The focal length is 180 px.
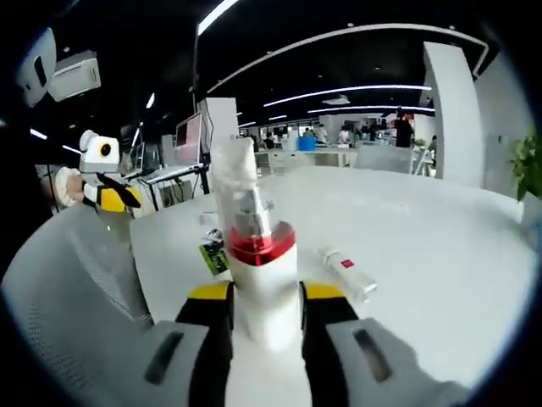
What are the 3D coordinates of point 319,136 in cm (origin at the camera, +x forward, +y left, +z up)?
(492.2, -155.5, 199.2)

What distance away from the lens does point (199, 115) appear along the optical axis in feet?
2.249

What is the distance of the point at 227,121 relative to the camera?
15.186 ft

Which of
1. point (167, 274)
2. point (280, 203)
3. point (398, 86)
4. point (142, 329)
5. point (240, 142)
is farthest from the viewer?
point (398, 86)

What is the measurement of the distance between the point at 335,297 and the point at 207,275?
0.224m

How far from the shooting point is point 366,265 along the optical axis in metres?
0.230

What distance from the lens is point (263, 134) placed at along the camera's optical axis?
523.4 centimetres

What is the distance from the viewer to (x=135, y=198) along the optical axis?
0.208 m

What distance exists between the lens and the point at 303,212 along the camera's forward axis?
456mm

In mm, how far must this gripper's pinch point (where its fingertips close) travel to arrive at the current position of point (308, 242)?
201

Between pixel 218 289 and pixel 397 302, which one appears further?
pixel 397 302

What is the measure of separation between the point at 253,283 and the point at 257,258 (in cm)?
2.0

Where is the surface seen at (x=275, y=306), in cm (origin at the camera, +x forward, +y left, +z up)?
(10.2, -0.5, -6.8)

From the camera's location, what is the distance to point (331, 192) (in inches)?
23.59

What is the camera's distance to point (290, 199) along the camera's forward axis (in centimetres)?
56.5

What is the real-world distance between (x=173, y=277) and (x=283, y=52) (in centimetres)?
355.8

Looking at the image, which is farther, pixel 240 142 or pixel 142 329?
pixel 142 329

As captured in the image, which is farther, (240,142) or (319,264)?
(319,264)

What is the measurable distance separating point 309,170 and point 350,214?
27.52 inches

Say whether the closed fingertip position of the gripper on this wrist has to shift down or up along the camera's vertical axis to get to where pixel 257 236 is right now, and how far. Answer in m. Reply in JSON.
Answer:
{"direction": "up", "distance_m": 0.036}

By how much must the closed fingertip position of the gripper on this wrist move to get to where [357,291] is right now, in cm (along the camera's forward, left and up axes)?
(3.8, -9.1, -4.6)

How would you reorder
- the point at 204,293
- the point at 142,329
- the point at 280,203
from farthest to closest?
the point at 280,203
the point at 142,329
the point at 204,293

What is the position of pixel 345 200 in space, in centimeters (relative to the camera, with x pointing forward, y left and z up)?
(50.3, -23.6, 0.6)

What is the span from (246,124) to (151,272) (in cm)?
603.8

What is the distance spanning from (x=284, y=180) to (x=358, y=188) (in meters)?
0.356

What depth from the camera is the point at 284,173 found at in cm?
101.2

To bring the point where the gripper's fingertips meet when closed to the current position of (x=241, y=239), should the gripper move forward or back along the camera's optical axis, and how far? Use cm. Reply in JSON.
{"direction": "back", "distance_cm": 2.3}
